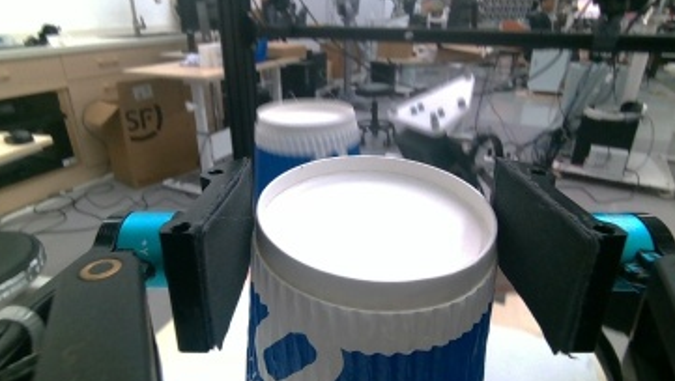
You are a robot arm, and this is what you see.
<question>Find any cup and give the pixel. Return JSON.</question>
<answer>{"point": [371, 277]}</answer>
<question>Compute the depth of pixel (21,268) in camera coordinates. Use millimeters. Return JSON.</question>
<answer>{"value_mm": 940}</answer>
<question>Does the camera see pixel (604,251) from a shorter distance than pixel (14,32)? Return JSON.</question>
<answer>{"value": true}</answer>
